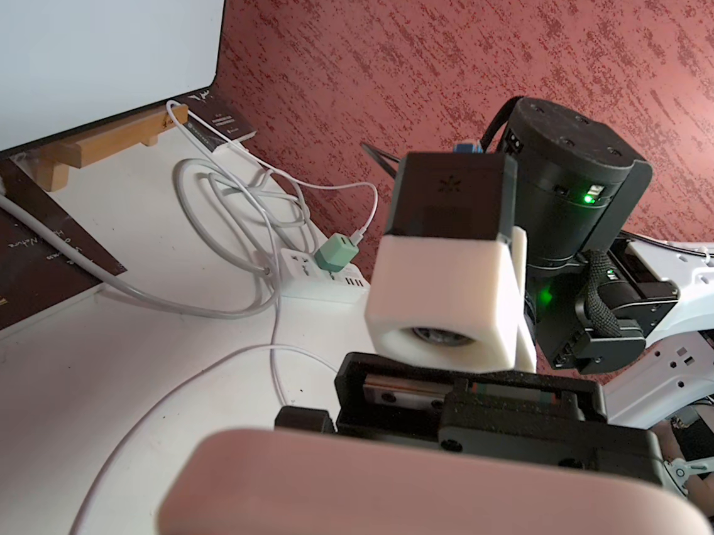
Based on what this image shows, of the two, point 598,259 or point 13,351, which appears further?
point 13,351

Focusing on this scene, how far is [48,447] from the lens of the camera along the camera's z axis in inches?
11.33

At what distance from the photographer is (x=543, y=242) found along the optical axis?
18.2 centimetres

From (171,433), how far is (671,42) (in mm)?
768

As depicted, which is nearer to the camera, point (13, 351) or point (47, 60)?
point (13, 351)

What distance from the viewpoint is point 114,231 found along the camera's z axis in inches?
16.85

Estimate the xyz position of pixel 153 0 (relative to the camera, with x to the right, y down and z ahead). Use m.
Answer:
(-0.188, -0.240, 0.443)

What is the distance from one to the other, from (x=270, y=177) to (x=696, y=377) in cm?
63.2

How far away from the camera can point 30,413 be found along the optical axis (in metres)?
0.294

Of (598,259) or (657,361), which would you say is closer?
(598,259)

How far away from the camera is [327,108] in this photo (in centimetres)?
73.4

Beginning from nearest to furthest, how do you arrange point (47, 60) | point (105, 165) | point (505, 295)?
point (505, 295), point (47, 60), point (105, 165)

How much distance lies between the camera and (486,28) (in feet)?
2.057

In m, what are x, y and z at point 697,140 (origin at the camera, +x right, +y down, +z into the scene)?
(0.532, -0.187, 0.581)

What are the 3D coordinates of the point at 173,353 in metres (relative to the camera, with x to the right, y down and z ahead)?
(-0.149, 0.068, 0.387)

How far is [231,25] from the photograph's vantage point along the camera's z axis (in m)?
0.740

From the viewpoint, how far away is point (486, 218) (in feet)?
0.296

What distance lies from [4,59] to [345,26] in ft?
1.612

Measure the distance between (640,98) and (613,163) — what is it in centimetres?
57.8

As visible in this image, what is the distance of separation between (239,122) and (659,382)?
2.251ft

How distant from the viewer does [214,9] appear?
1.891ft

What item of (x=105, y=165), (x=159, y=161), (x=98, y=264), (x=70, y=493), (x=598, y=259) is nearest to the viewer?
(x=598, y=259)

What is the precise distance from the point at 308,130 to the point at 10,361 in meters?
0.545
